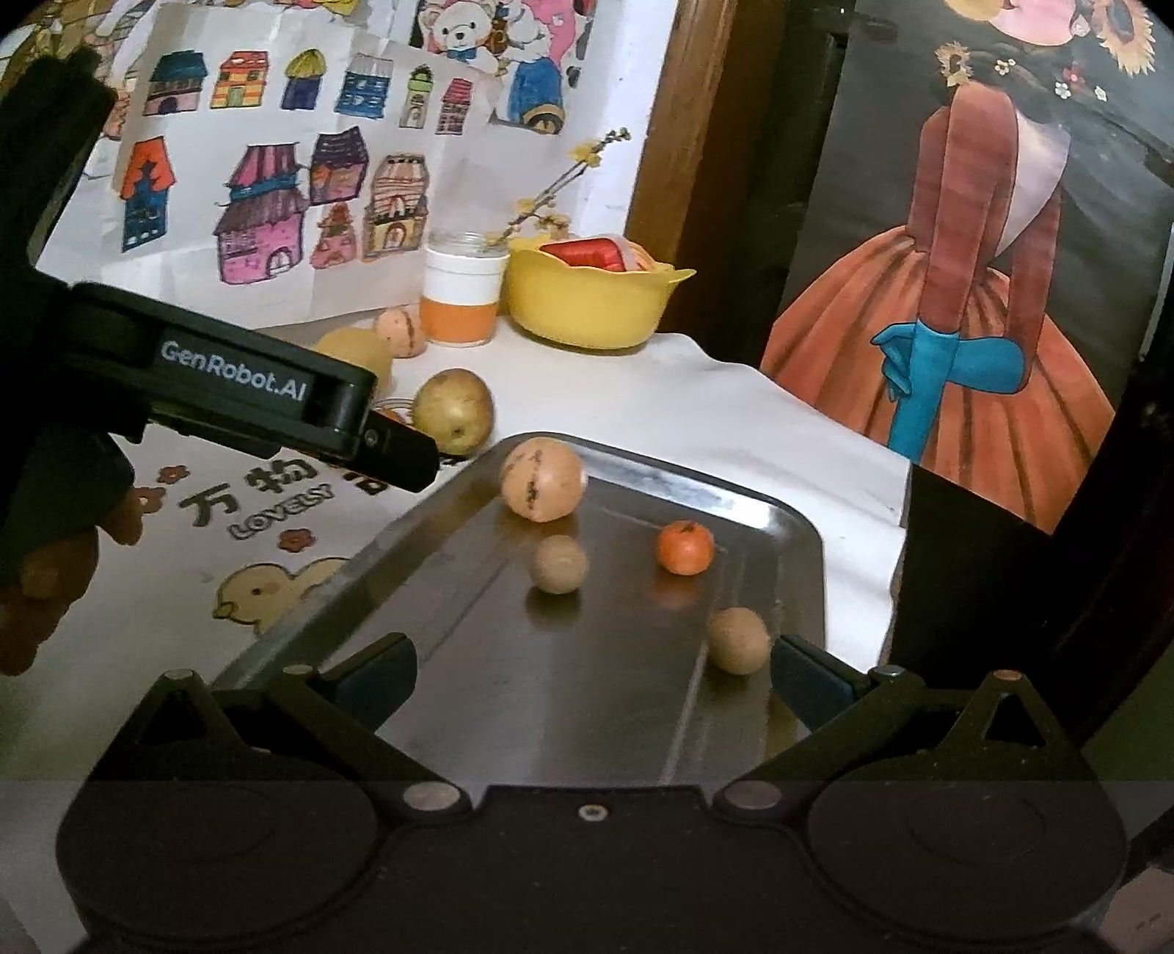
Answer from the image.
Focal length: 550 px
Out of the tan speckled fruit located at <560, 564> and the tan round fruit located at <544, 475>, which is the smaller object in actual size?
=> the tan speckled fruit
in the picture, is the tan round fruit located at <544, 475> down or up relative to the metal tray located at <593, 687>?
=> up
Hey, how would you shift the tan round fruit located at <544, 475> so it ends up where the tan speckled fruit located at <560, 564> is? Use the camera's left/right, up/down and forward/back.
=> right by 10 millimetres, down by 41 millimetres and back by 39 millimetres
